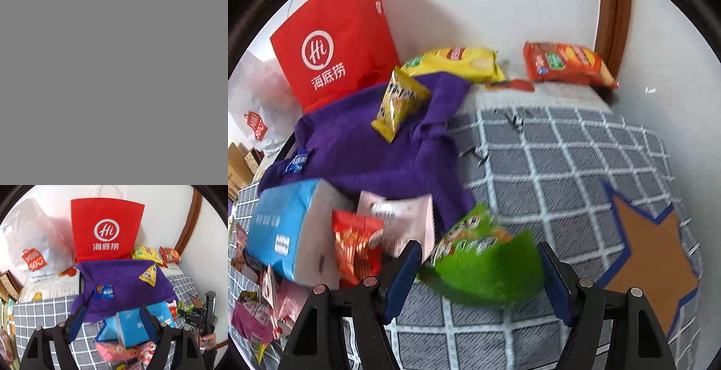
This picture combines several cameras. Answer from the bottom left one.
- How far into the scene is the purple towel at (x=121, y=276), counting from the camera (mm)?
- Around 334 mm.
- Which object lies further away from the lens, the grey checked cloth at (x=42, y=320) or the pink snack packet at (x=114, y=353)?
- The grey checked cloth, I'd say.
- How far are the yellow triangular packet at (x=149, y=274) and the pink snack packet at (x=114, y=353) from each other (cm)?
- approx 28.8 cm
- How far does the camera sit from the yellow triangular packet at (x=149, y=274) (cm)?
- Roughly 31.6 cm from the viewpoint.
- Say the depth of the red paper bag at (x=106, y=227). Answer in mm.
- Estimated at 243 mm.
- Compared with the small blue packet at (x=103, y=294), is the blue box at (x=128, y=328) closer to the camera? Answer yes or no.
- Yes.
